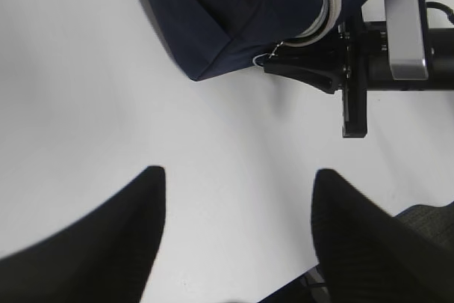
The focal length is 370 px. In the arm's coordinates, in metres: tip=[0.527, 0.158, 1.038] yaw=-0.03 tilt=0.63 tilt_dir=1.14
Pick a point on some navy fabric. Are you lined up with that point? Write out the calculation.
Navy fabric: pixel (224, 7)
Where the gripper would land, going straight down: (166, 195)
Offset right in the picture ≈ 0.023 m
Offset up in the picture ≈ 0.139 m
Picture right, in the arm's axes = (cos(yaw), sin(yaw)) = (cos(-0.03), sin(-0.03)) = (1.000, -0.030)
Picture up, in the arm's axes = (-sin(yaw), cos(yaw)) = (0.030, 1.000)
Move = offset right × picture right + offset up × picture up = 0.023 × (1.000, -0.030) + 0.139 × (0.030, 1.000) = (0.027, 0.138) m
New position = tip + move = (0.527, 0.158) + (0.027, 0.138) = (0.554, 0.296) m
Length of the move = √(0.027² + 0.138²) = 0.141 m
Lined up (within 0.02 m)? 0.141 ≥ 0.02, so no
